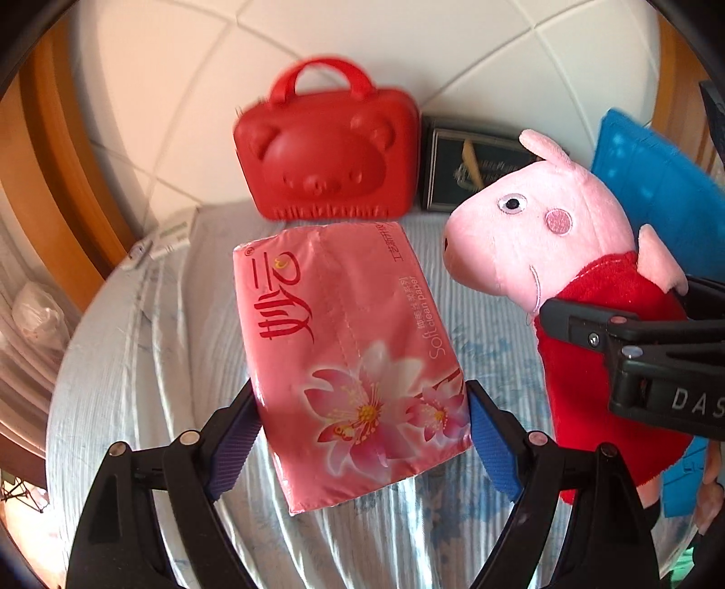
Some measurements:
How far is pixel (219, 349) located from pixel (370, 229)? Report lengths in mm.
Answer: approximately 306 millimetres
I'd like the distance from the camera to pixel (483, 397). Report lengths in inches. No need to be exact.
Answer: approximately 4 inches
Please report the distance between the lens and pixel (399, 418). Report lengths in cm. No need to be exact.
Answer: approximately 10 centimetres
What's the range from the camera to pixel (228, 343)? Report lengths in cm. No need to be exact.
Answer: approximately 35 centimetres
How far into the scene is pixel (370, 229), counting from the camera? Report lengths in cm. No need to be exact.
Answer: approximately 12 centimetres
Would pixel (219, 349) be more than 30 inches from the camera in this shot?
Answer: no
